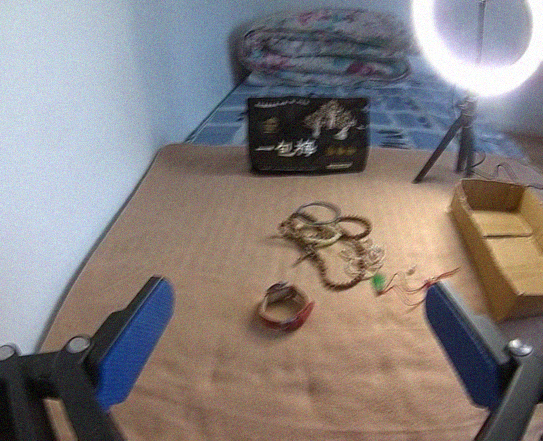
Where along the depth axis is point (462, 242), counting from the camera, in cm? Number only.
41.6
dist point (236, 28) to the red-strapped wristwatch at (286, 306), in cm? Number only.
122.5
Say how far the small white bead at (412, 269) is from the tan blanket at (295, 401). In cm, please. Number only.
23.8
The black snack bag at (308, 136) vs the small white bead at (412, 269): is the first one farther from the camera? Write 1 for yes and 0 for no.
1
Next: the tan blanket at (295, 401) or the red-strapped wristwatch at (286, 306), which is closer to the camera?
tan blanket
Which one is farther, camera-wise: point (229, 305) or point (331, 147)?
point (331, 147)
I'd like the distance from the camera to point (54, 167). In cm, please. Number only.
36.7
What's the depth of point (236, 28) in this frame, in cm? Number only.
112.8
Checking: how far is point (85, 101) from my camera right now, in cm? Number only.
40.9
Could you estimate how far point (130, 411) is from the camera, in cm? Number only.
26.1
